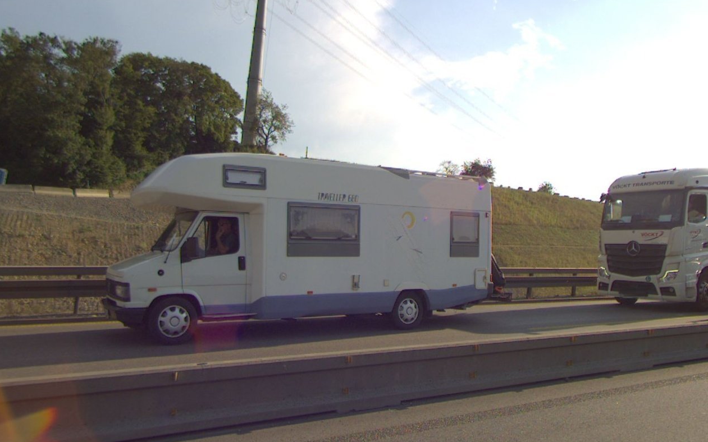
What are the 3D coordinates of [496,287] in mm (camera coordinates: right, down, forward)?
(2949, 1324, 11323)

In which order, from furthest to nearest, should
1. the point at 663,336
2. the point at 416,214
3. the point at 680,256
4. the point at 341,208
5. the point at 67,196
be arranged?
the point at 67,196 → the point at 680,256 → the point at 416,214 → the point at 341,208 → the point at 663,336

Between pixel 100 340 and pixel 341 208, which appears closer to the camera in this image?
pixel 100 340

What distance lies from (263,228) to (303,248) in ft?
2.40

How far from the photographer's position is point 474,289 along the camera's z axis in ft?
34.7

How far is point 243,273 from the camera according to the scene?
27.7 feet

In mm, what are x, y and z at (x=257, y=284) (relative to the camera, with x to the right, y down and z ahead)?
(-1453, 937, 8368)

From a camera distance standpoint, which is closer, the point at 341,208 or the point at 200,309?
the point at 200,309

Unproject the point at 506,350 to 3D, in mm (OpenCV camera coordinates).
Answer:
(1667, 1370, 5985)

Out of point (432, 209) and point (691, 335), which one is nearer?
point (691, 335)

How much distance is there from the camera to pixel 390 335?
8.76 meters

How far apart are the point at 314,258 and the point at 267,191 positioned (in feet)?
4.20

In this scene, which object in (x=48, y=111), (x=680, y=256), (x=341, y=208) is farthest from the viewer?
(x=48, y=111)

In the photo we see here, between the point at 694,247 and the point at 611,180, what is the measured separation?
274 cm

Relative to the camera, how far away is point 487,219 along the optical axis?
10.9 meters

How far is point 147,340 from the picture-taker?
25.7 ft

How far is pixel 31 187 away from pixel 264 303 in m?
65.7

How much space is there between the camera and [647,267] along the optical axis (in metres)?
14.5

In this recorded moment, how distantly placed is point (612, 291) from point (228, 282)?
1224cm

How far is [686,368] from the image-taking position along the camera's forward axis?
6.68m

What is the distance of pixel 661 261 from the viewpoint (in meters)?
14.0

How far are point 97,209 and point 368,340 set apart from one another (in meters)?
65.8

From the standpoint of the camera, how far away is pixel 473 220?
1069 cm
